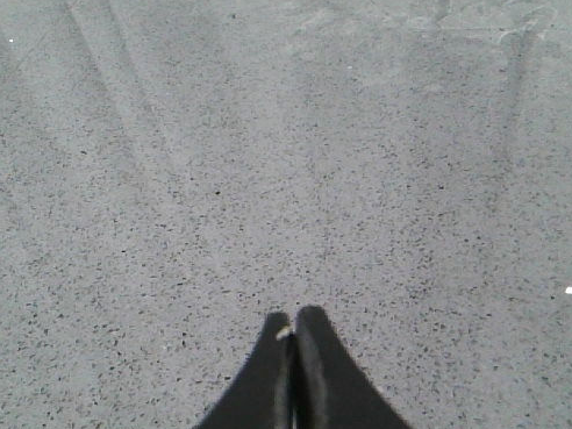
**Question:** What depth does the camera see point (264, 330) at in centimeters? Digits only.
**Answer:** 10.4

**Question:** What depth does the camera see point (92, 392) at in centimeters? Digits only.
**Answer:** 28.3

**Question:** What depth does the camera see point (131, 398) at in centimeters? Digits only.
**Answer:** 27.9

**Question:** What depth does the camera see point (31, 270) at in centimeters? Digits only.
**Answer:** 35.2

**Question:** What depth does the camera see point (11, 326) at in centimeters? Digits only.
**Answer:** 32.0

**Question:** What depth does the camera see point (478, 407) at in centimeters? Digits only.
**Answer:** 25.7

